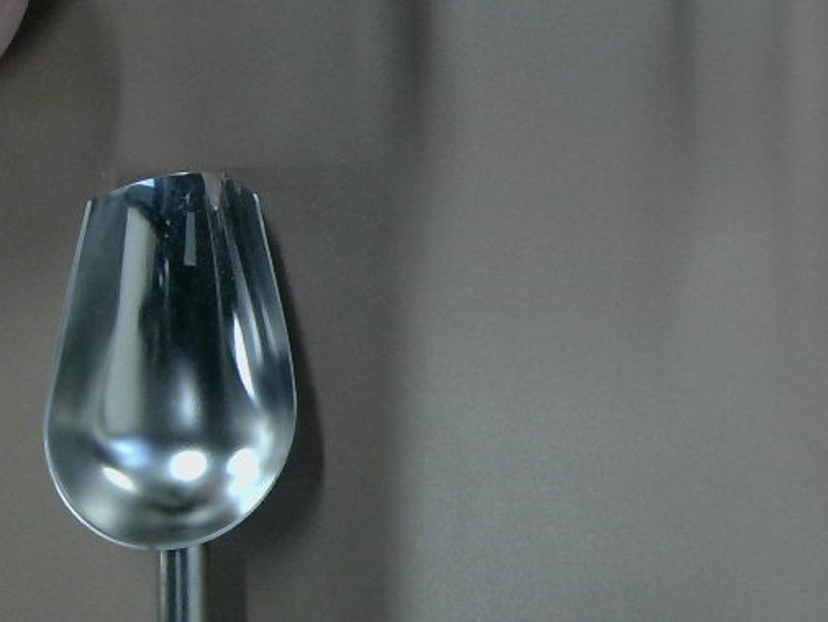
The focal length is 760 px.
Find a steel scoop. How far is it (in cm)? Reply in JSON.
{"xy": [168, 356], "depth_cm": 30.0}
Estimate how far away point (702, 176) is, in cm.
32.5
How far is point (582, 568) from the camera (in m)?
0.333
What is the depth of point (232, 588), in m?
0.333
